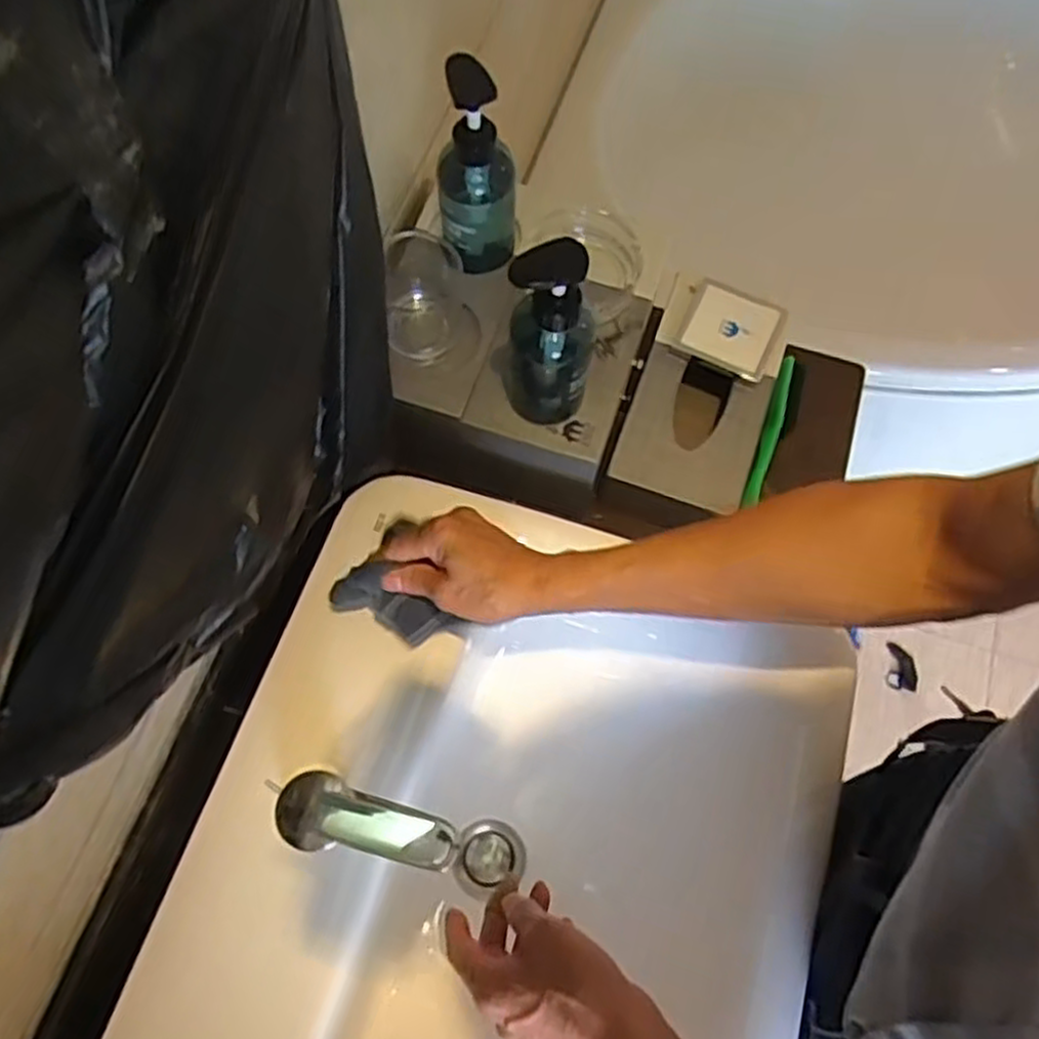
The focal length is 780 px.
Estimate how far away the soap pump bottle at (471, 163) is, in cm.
63.6
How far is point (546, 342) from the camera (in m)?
0.563
